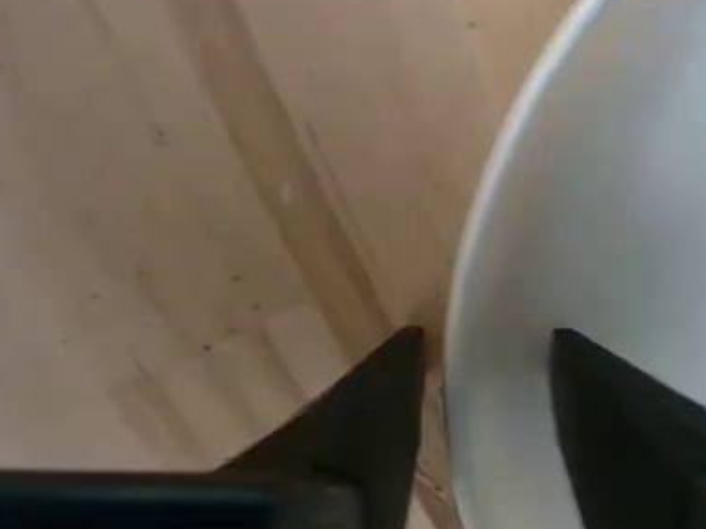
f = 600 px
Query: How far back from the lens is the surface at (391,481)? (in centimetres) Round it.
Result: approximately 7cm
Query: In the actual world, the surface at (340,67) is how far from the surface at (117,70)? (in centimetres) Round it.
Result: approximately 3cm
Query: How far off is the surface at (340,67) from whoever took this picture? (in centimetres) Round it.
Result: approximately 9cm
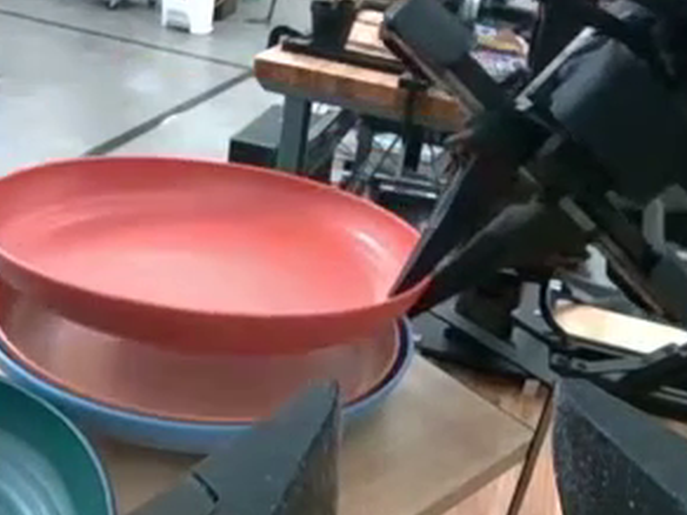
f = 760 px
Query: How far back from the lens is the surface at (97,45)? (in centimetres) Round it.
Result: approximately 461cm
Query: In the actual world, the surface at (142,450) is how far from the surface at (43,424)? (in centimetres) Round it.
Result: approximately 5cm
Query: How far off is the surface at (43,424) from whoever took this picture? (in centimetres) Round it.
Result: approximately 27cm
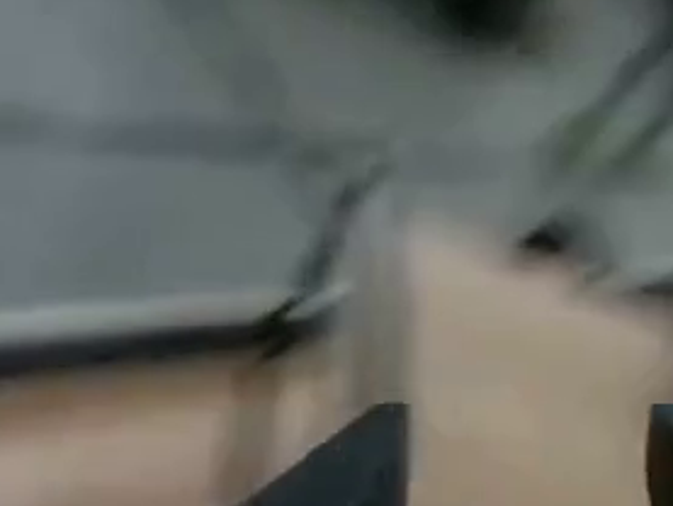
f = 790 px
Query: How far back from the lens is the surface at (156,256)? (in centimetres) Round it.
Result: approximately 167cm
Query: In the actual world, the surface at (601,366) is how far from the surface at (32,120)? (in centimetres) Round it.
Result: approximately 163cm
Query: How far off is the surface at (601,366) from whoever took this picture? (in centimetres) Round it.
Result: approximately 41cm
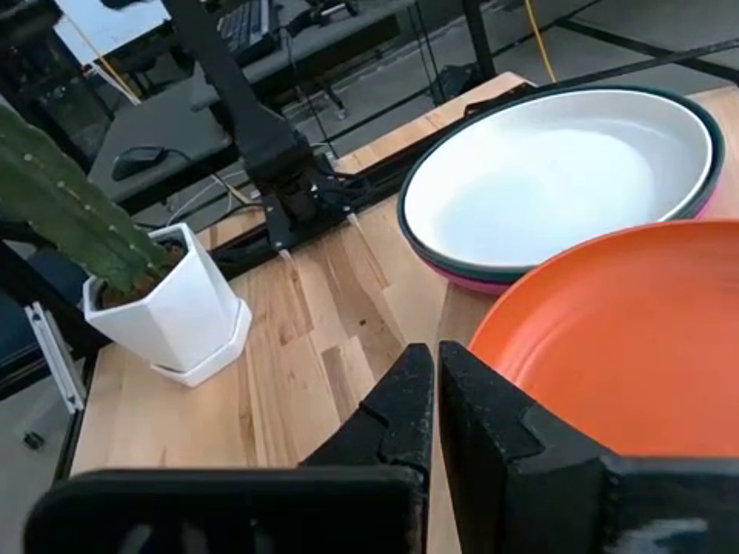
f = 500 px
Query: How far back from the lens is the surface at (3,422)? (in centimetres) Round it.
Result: approximately 232cm
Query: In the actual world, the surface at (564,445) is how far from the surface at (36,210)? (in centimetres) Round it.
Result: approximately 51cm
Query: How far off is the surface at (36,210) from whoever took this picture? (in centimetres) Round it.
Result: approximately 45cm
